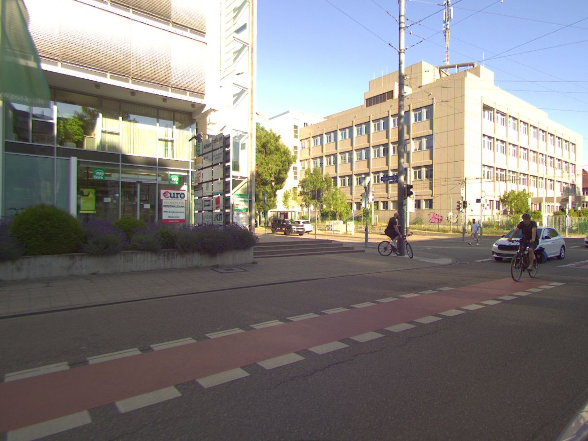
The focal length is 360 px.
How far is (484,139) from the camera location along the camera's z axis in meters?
56.0

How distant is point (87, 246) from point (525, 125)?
251 ft

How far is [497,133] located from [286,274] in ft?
197

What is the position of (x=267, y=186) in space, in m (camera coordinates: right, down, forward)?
(-2.46, -3.08, 34.07)

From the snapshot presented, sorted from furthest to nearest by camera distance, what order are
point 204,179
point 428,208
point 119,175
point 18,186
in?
1. point 428,208
2. point 119,175
3. point 18,186
4. point 204,179

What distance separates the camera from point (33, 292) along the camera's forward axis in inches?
303

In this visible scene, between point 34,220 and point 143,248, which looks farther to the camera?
point 143,248

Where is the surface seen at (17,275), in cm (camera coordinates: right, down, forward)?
(-640, 123, 871)

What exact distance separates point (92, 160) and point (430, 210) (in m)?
49.6

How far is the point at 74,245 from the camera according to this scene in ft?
31.3

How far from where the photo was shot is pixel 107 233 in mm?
9876

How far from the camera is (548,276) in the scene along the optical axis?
982cm

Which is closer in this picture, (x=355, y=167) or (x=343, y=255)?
(x=343, y=255)

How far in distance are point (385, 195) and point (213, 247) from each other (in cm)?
5618

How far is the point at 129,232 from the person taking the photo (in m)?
10.9

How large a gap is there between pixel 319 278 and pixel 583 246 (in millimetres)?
20350

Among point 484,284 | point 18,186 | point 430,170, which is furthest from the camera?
point 430,170

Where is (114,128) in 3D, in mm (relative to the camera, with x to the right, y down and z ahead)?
(-9250, -4595, 19222)

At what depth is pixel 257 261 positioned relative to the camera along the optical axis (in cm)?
1239

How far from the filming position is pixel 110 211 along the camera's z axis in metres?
25.9

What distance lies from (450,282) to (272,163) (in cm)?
2506

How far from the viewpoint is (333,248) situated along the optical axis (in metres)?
16.5

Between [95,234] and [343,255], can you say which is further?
[343,255]
